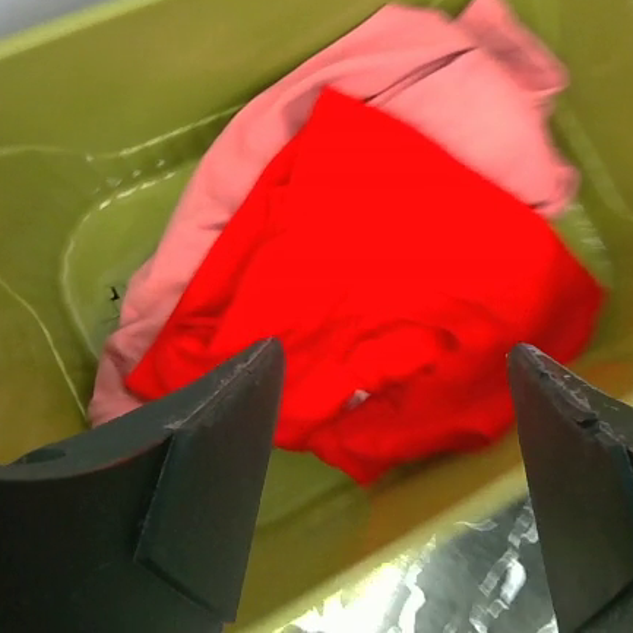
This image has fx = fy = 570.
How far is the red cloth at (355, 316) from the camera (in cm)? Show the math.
Physical size: about 19.3 cm
Edges: (226, 228), (511, 422)
Apparent size = sqrt((511 - 226)^2 + (422 - 228)^2) = 345 px
Depth = focal length * physical size / apparent size = 570 * 19.3 / 345 = 31.9 cm
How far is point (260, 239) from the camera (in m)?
0.32
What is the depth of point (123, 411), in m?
0.31
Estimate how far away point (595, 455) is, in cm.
8.8
